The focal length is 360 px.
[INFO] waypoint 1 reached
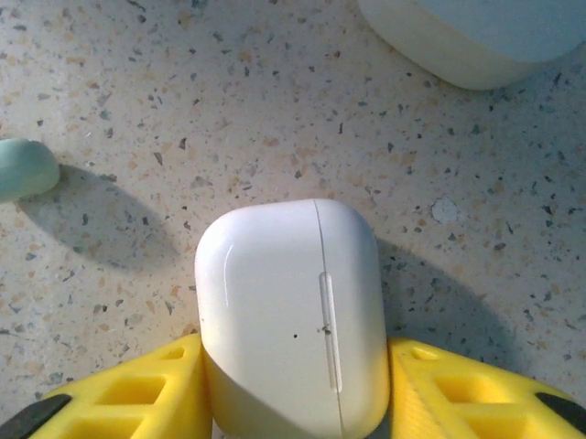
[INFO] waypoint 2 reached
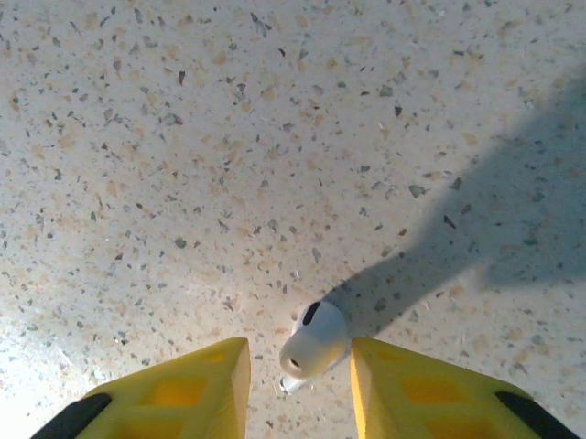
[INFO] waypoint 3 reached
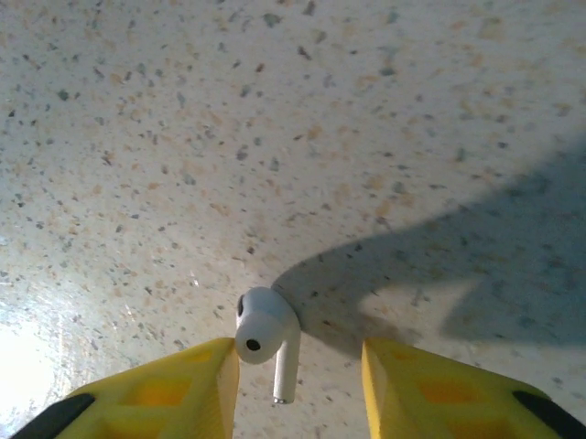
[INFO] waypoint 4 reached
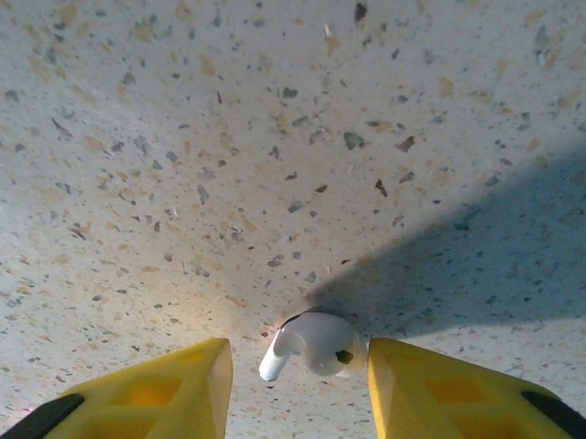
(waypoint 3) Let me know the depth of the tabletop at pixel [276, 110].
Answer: The depth is 9.3 cm.
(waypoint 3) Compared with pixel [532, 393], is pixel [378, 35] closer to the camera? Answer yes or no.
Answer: No.
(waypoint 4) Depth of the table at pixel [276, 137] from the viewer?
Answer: 6.7 cm.
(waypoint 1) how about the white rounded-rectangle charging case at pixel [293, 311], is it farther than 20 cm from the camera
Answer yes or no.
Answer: No.
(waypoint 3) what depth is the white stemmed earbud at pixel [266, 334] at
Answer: It's 9.3 cm away.
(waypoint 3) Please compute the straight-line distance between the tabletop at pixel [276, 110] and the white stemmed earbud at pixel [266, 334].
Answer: My estimate is 5.8 cm.
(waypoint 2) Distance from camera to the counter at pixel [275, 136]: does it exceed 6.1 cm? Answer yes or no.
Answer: Yes.
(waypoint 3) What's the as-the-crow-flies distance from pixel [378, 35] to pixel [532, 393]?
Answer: They're about 8.0 cm apart.
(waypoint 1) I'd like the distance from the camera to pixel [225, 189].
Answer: I'd say 9.9 cm.
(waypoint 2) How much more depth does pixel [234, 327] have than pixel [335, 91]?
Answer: About 2.1 cm further away.
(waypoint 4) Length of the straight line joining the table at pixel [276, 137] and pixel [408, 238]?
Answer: About 3.7 cm, straight-line.
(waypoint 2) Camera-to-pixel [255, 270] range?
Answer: I'd estimate 10.8 cm.
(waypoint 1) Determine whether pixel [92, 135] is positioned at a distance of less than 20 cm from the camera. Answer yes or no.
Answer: Yes.
